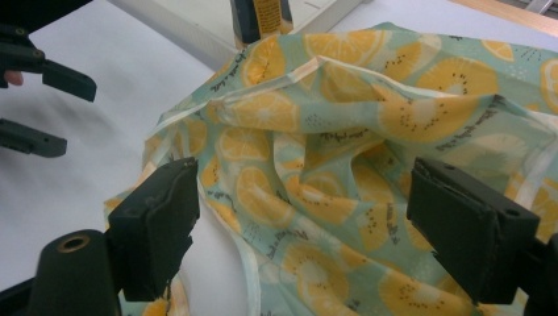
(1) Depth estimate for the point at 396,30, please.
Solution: 0.198 meters.
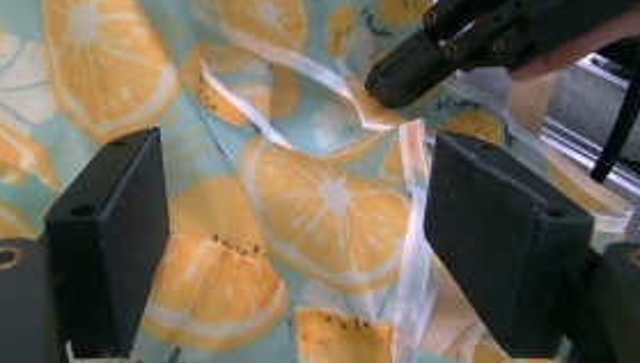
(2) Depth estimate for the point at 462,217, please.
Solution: 0.101 meters.
